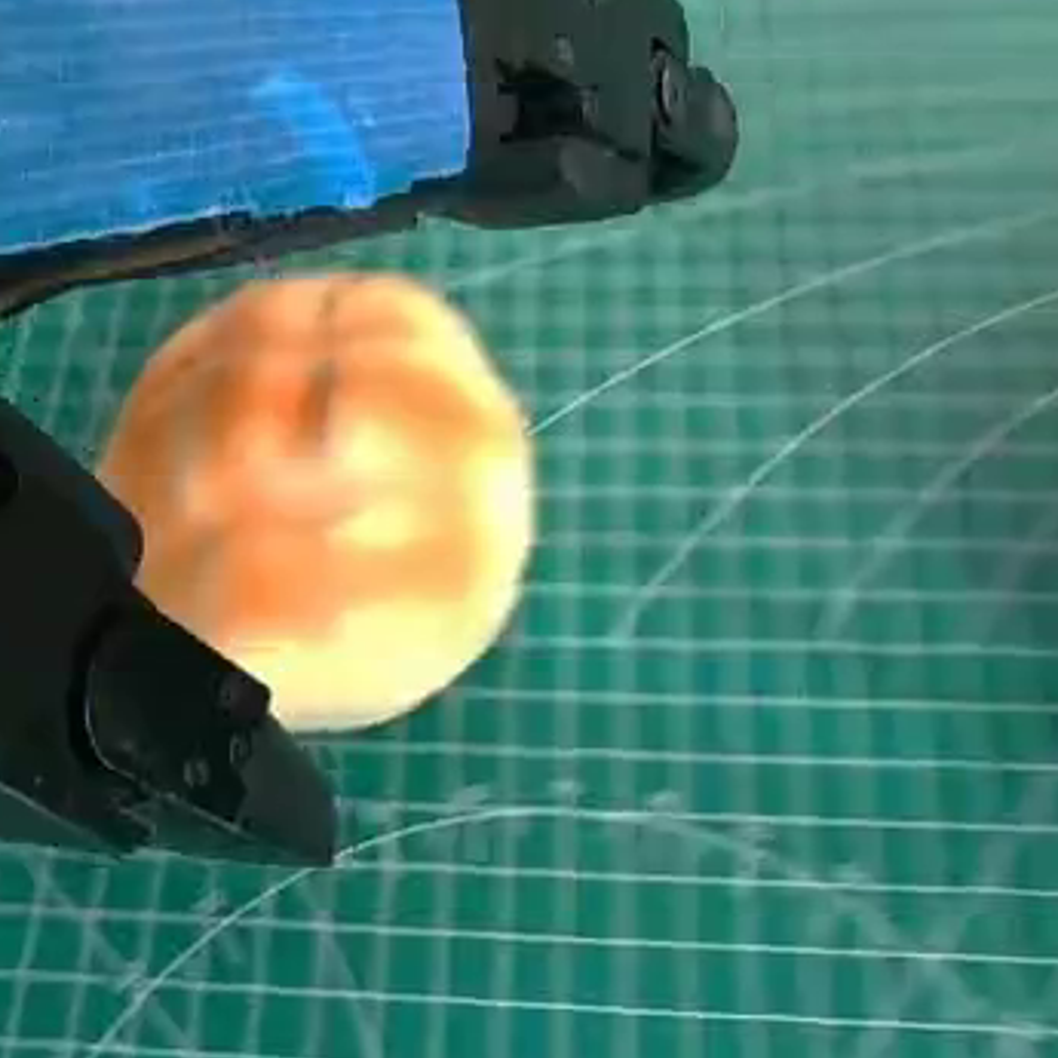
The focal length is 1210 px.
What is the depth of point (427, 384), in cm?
20.1
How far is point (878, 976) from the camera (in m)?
0.183
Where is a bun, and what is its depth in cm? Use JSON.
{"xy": [317, 498], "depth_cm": 18.7}
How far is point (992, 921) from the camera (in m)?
0.186
